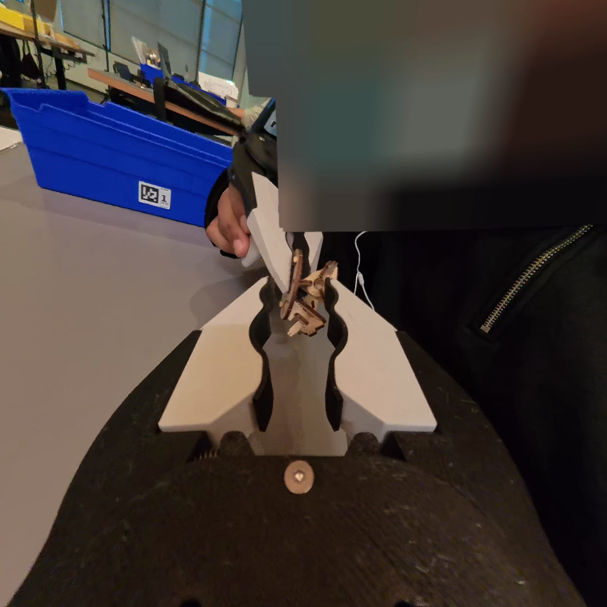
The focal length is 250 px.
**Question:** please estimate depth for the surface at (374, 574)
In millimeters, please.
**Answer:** Maybe 39 millimeters.

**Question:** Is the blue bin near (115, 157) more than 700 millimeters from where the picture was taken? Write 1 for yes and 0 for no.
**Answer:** 0

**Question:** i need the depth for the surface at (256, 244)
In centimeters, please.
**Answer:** 20.3 centimeters from the camera.

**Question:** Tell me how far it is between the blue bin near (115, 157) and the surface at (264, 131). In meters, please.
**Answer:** roughly 0.227 meters

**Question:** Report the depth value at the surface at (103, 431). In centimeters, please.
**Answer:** The depth is 6.2 centimeters.

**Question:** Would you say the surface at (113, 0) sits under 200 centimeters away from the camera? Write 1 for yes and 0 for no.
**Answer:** 0

